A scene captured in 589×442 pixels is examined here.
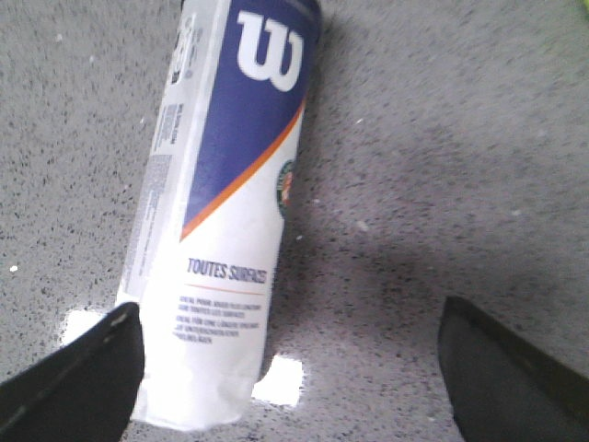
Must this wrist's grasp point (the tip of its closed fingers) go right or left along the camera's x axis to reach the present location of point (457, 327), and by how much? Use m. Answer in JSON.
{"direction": "right", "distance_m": 0.036}

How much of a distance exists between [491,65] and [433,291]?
0.460 feet

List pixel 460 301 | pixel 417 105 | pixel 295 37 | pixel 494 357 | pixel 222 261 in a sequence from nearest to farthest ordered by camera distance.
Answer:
pixel 494 357 → pixel 460 301 → pixel 222 261 → pixel 295 37 → pixel 417 105

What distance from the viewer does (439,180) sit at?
0.27 meters

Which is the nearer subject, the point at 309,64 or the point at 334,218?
the point at 309,64

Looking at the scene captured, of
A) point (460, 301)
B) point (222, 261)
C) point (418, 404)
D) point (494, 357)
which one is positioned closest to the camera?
point (494, 357)

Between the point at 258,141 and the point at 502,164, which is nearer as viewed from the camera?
the point at 258,141

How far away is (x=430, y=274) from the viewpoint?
0.26 meters

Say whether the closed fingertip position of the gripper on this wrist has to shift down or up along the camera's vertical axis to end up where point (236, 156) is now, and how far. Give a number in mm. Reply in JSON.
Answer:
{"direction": "up", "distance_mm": 57}

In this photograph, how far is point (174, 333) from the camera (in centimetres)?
19.3

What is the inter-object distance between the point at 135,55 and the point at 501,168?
23.5cm

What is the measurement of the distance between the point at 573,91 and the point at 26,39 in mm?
345

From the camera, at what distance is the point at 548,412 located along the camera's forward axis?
0.239ft

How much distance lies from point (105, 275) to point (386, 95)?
7.90 inches

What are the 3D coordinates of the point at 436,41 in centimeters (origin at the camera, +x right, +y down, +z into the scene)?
(8.9, -10.3, 28.0)

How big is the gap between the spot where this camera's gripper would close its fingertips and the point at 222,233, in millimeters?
94

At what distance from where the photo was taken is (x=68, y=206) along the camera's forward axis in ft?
0.92

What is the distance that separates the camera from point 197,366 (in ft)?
0.64

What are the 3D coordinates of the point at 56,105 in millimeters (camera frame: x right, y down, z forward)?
(-149, -67, 290)

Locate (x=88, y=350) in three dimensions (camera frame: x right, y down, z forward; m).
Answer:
(-0.039, 0.027, 0.088)

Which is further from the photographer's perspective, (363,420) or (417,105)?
(417,105)

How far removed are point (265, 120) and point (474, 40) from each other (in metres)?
0.15

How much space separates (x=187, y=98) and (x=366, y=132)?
113mm

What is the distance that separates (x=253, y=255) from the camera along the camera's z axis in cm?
20.9

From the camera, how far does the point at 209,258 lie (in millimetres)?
199

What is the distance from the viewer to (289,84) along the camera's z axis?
22.2 cm

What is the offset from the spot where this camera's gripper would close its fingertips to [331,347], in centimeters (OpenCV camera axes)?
(2.0, 4.5, 14.0)
